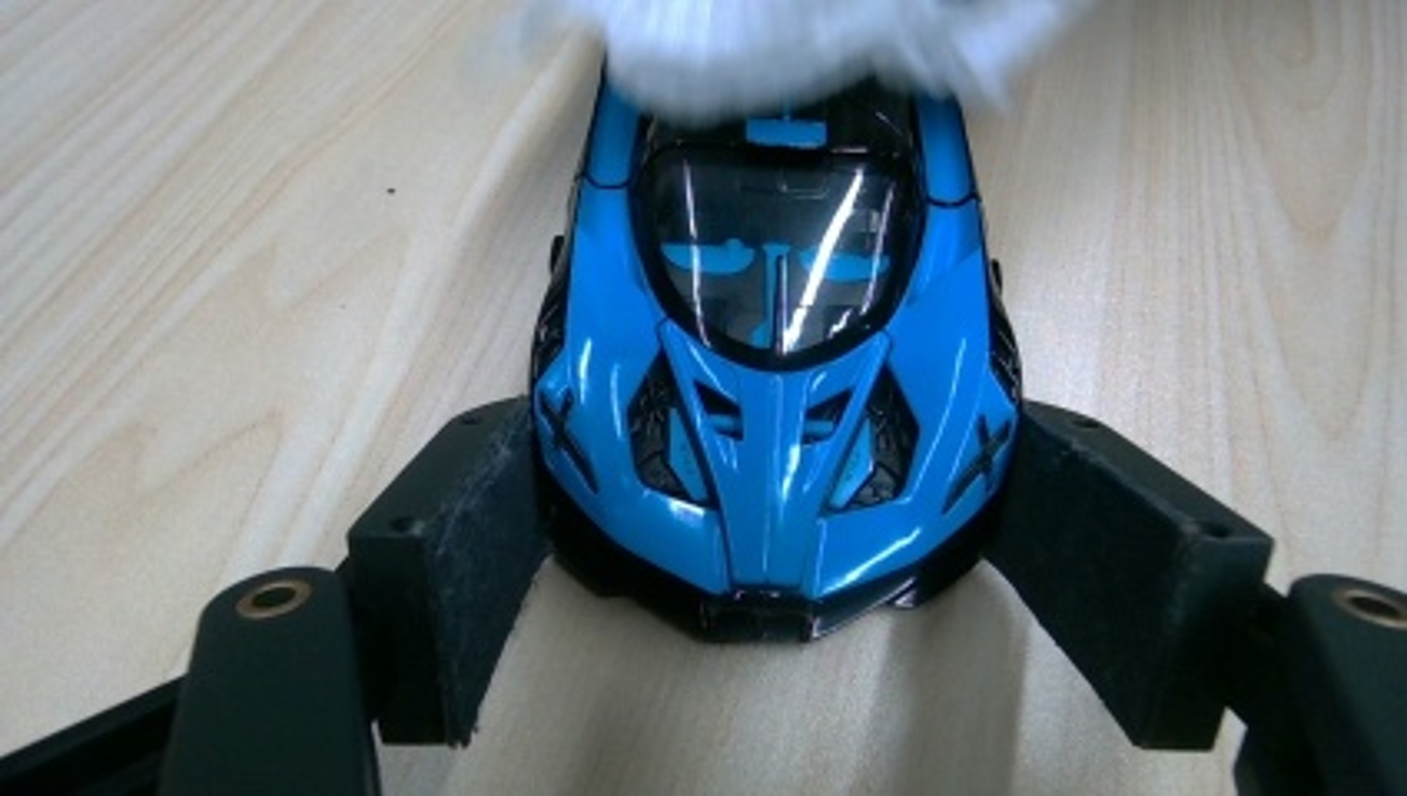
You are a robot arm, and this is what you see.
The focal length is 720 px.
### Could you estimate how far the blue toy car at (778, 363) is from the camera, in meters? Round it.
0.09 meters

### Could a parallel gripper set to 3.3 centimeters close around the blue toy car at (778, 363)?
no

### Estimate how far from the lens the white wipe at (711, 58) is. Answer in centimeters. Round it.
10 centimeters

